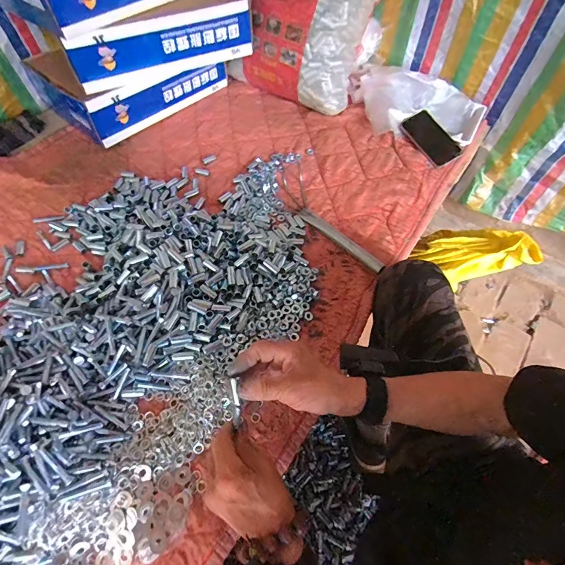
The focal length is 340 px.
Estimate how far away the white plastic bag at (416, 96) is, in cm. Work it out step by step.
Edge pixels: (349, 91), (484, 114)
Real span: about 35.8 cm
Span in pixels = sqrt((484 - 349)^2 + (114 - 91)^2) = 137 px
Distance from the camera = focal length * real span / span in pixels = 340 * 35.8 / 137 = 88.8 cm
